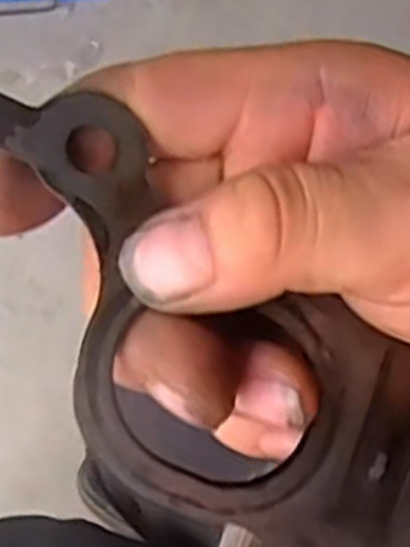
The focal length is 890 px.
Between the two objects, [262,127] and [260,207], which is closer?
[260,207]

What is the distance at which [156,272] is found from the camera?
17.5 centimetres

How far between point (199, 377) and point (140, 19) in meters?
1.177

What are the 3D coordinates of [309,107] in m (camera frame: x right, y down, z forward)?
(0.021, -0.034, 0.181)

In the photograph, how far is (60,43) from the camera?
125.3 cm

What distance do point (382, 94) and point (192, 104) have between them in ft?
0.128

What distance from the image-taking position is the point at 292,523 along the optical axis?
18.0 cm

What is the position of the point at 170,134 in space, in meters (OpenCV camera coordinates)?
(-0.007, -0.030, 0.189)

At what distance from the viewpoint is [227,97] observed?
0.182 metres

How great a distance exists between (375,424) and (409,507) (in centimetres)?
1.9

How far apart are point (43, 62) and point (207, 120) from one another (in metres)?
1.115

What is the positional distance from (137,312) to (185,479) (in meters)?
0.034

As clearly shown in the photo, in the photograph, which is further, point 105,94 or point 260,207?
point 105,94

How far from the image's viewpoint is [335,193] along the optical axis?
16.4 cm

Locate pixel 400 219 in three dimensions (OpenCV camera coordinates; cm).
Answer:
(3.7, -1.0, 16.5)

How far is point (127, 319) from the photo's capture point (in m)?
0.178

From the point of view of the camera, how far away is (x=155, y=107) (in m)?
0.186

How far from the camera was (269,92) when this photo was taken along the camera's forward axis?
0.596ft

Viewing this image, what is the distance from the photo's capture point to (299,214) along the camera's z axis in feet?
0.536
